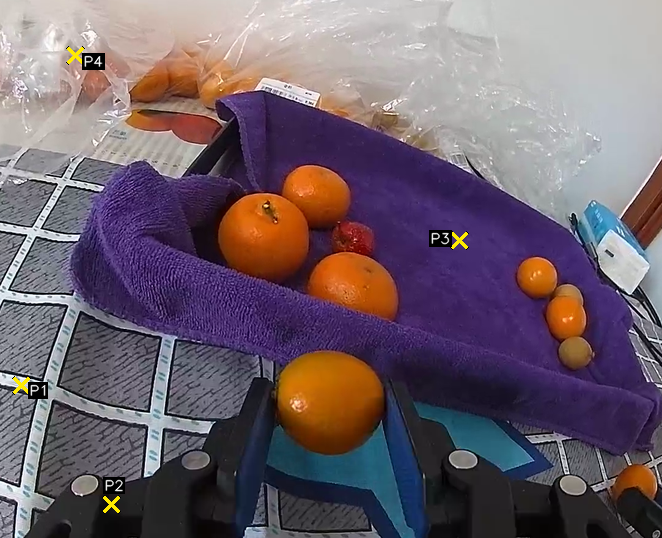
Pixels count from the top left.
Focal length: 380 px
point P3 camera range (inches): 11.0
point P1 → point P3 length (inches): 11.2
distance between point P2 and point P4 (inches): 11.3
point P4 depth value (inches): 7.7
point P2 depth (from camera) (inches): 2.3
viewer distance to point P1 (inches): 3.8
